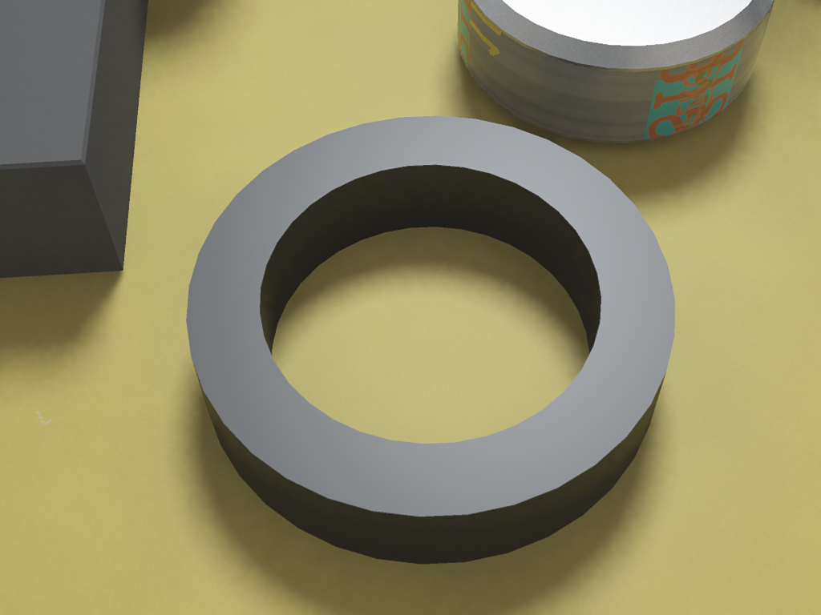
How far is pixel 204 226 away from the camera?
0.31m

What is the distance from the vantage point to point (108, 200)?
28.6 centimetres

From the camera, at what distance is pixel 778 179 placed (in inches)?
12.30

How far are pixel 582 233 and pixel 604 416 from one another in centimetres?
4.8

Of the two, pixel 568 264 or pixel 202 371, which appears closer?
pixel 202 371

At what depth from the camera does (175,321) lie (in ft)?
0.95

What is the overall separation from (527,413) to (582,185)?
5.6 cm

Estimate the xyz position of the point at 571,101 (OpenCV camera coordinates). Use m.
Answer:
(0.041, -0.053, 0.306)

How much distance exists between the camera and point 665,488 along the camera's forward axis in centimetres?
26.2

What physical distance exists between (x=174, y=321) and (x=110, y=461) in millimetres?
40

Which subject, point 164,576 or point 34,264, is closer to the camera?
point 164,576

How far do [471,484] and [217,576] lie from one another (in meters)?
0.06

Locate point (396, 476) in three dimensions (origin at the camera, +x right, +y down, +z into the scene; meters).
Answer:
(-0.003, 0.034, 0.238)

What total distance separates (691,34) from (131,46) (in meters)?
0.15

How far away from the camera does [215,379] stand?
252 millimetres

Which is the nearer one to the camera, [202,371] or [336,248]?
[202,371]

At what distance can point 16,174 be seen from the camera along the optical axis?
0.27 metres

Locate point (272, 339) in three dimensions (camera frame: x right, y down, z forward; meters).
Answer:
(-0.033, 0.008, 0.285)

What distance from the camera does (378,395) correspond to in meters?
0.28

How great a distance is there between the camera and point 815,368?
27.9cm

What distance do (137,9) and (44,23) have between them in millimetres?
51
